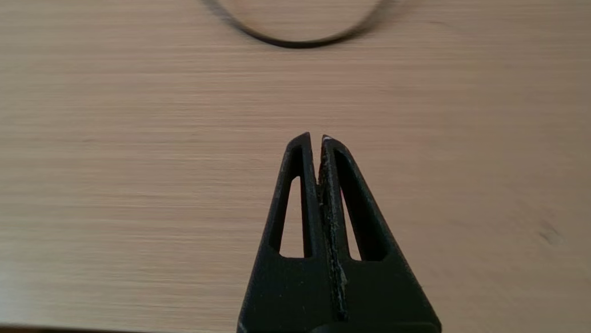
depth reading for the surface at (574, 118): 0.270 m.
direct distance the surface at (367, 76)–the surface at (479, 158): 0.101 m.
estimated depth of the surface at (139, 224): 0.260 m.
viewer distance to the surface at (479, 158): 0.263 m.
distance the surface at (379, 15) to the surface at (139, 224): 0.252 m.
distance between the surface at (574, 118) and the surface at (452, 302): 0.163 m.
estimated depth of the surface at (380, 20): 0.308 m.
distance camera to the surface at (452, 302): 0.231 m.
